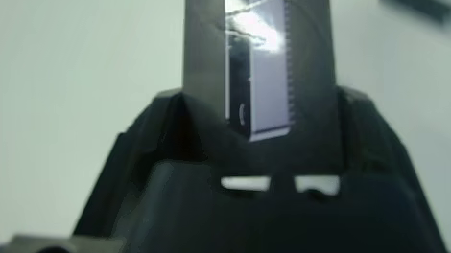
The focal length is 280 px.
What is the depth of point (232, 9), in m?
0.105
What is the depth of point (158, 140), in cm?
8.0
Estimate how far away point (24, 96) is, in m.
0.215
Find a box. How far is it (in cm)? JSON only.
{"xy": [260, 78], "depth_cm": 10.0}
